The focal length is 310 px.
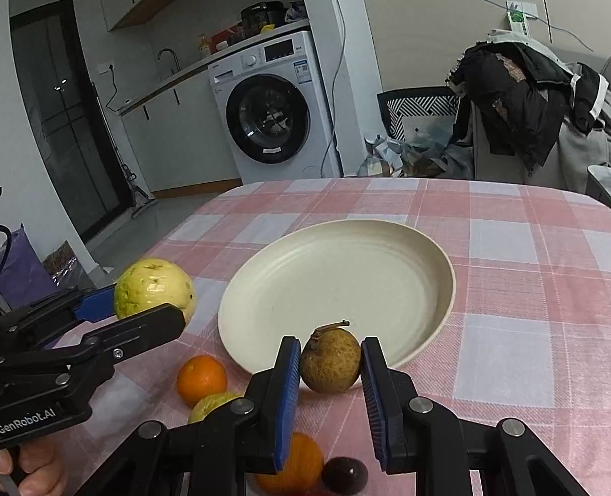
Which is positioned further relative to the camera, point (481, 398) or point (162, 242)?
point (162, 242)

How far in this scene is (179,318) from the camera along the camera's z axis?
150 mm

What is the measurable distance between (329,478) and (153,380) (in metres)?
0.179

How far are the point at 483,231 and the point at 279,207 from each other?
27.4 cm

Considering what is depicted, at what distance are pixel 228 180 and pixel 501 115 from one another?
157.8 centimetres

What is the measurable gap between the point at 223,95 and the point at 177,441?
1.630 meters

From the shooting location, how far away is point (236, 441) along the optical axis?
0.064 meters

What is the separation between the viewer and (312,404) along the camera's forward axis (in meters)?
0.175

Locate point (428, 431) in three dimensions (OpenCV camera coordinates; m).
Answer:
(0.029, 0.044, 0.060)

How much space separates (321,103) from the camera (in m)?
1.261

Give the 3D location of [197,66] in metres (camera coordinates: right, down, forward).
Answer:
(-0.612, -1.016, 1.415)

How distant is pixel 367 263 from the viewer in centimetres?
27.1

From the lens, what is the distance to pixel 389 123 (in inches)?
64.08

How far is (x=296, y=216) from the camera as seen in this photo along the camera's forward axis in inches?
15.71

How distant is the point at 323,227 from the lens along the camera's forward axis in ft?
1.009

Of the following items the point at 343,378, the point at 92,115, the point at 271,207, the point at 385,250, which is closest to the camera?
the point at 343,378

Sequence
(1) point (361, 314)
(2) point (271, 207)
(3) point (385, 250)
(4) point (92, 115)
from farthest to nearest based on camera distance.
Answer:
(4) point (92, 115) → (2) point (271, 207) → (3) point (385, 250) → (1) point (361, 314)

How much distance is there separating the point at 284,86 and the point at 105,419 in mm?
1365

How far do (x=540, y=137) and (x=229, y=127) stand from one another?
1393mm

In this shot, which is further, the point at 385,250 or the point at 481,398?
the point at 385,250

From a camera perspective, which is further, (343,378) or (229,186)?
(229,186)

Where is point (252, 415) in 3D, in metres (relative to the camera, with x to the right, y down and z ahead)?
(-0.015, 0.044, 0.073)

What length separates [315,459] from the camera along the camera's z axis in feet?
0.415
